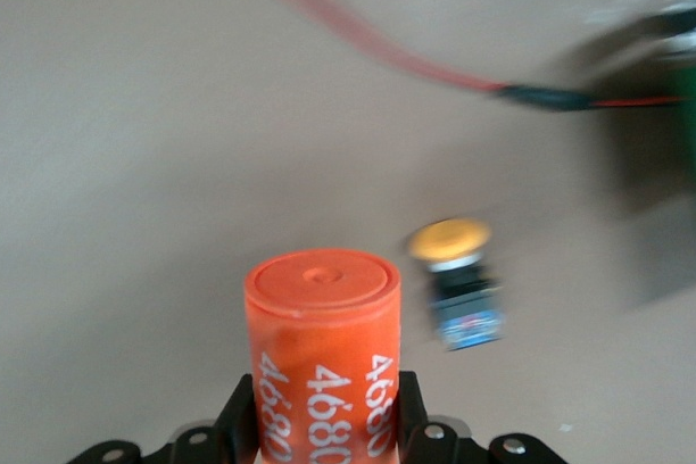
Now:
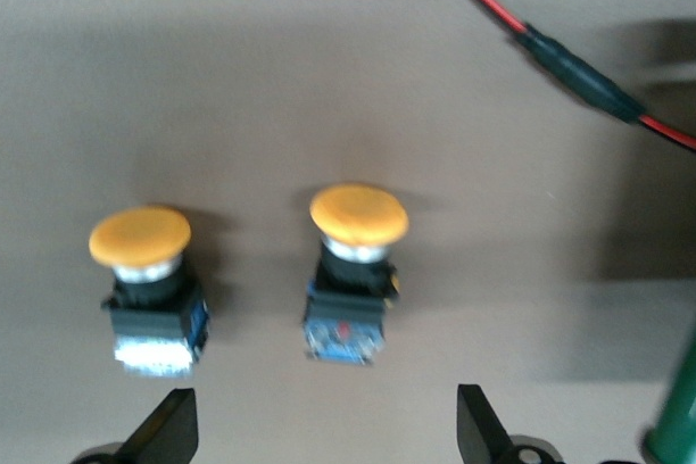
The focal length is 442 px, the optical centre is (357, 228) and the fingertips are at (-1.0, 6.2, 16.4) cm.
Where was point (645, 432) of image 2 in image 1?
out of view
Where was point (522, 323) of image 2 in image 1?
[595, 270]
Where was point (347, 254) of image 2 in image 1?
[453, 265]
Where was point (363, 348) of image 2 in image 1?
[487, 329]
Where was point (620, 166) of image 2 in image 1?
[600, 135]
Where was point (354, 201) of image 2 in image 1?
[441, 233]
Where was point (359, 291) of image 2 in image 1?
[469, 289]
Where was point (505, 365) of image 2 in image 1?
[597, 307]
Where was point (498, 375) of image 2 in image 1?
[597, 317]
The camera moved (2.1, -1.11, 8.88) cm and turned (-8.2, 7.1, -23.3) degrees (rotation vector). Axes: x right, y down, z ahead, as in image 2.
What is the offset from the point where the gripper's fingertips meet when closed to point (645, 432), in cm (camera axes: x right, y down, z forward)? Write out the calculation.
In image 1: out of view, so can't triangulate
Depth ≈ 19.4 cm
Right of the camera ≈ 12.8 cm
Down from the camera ≈ 9.1 cm
Offset = (right, down, depth) - fingertips = (12.8, 9.1, 19.4) - (-1.0, 6.2, 16.4) = (13.8, 2.9, 3.0) cm
Would closing now pinch that exact spot? no
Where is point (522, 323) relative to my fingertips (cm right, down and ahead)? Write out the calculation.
In image 1: (595, 270)
Lens distortion: small
Without the rotation = (595, 270) rotated by (8.2, -7.1, 23.3) degrees = (506, 282)
Shift in y = 282 - 323 = -41 px
Pixels from centre = 282 - 228 = 54 px
Depth = (focal length · move down - pixels from centre · move ahead) / shift = (442 · (-1.11) - 54 · 8.88) / (-41) = (-490.62 - 479.52) / (-41) = -970.14 / (-41) = 23.7 cm
Right of the camera = (x - centre x) · depth / focal length = (522 - 357) · 23.7 / 442 = 8.8 cm
Down from the camera = (y - centre y) · depth / focal length = (323 - 228) · 23.7 / 442 = 5.1 cm
Offset = (right, down, depth) - fingertips = (8.8, 5.1, 23.7) - (-1.0, 6.2, 16.4) = (9.8, -1.1, 7.3) cm
Would closing now pinch that exact spot? no
